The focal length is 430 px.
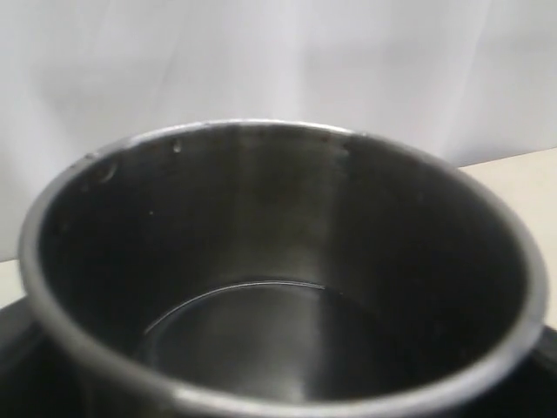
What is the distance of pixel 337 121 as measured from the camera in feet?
1.179

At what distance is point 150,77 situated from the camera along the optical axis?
0.270 metres

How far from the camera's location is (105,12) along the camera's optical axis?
0.239 m

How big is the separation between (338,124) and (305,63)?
0.064 meters

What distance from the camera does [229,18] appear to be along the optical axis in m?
0.277

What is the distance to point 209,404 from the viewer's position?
50 millimetres

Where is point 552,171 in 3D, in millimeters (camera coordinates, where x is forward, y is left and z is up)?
(454, -289, 18)

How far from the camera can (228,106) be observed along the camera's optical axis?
30.7 centimetres

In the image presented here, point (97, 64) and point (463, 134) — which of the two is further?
point (463, 134)

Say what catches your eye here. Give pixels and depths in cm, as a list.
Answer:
- steel cup [278,261]: 14.1 cm
- white backdrop [261,52]: 29.9 cm

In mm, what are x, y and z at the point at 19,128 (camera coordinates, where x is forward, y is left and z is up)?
(247, 146, 35)

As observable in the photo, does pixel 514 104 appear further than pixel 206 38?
Yes

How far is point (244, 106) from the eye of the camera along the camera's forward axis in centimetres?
31.2

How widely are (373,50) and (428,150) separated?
0.428 ft

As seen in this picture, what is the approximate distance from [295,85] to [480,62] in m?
0.195

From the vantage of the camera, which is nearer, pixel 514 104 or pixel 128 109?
pixel 128 109

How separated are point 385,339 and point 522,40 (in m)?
0.398

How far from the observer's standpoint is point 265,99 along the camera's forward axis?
318 millimetres
